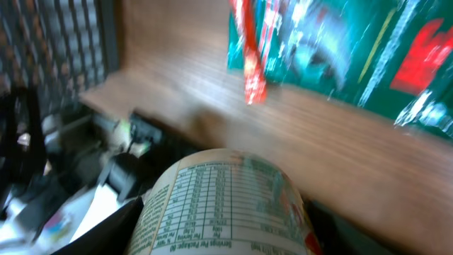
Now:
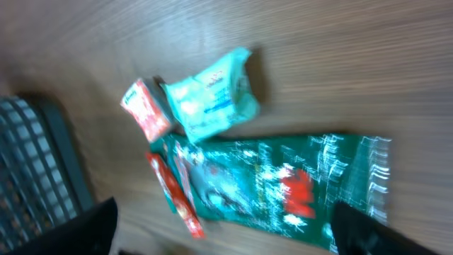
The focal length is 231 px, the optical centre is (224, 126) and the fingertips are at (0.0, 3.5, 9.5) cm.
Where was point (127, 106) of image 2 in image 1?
out of view
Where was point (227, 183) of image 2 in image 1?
[333, 33]
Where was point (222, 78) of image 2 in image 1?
out of view
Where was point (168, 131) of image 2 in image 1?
out of view
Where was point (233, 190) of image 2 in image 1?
[336, 44]
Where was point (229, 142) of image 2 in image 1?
out of view
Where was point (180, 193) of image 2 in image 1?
[254, 42]
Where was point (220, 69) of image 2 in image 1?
out of view
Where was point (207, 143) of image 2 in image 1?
out of view
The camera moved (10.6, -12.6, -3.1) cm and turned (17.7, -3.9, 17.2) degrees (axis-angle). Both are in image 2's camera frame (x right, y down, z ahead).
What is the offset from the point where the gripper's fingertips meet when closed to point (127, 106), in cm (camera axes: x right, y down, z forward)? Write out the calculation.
Match in image 1: out of view, so can't triangulate
Estimated depth ≈ 31.5 cm
Right of the camera ≈ -13.4 cm
Down from the camera ≈ -2.8 cm
From the fingertips = (right, down, depth) − fingertips = (-13.4, -2.8, 31.5) − (0.0, 3.5, 9.5) = (-13.4, -6.3, 22.0) cm
Between the fingers? no
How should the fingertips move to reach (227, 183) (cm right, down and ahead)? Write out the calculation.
Match in image 1: (333, 33)
Lens distortion: small
Without the rotation = (333, 33) rotated by (-17.7, 3.9, -17.2) degrees = (321, 79)
Disparity in y = 79 − 183 = -104 px
Pixels from centre = 79 − 126 = -47 px
Depth = (focal length × move down − pixels from centre × move ahead) ÷ disparity = (231 × (-12.6) − (-47) × (-3.1)) ÷ (-104) = (-2910.6 − 145.7) ÷ (-104) = -3056.3 ÷ (-104) = 29.4 cm
Right of the camera = (x − centre x) × depth ÷ focal length = (227 − 224) × 29.4 ÷ 231 = 0.4 cm
Down from the camera = (y − centre y) × depth ÷ focal length = (183 − 126) × 29.4 ÷ 231 = 7.3 cm
From the fingertips = (right, down, depth) − fingertips = (0.4, 7.3, 29.4) − (0.0, 3.5, 9.5) = (0.4, 3.8, 19.9) cm
Between the fingers? no
